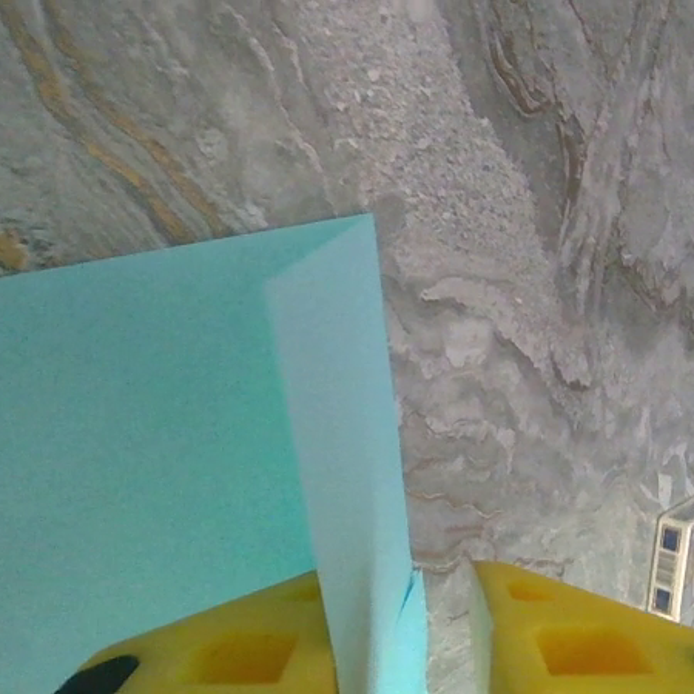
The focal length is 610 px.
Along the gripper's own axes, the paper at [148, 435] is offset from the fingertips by 0.046 meters to the left, 0.016 meters up and 0.020 meters forward.
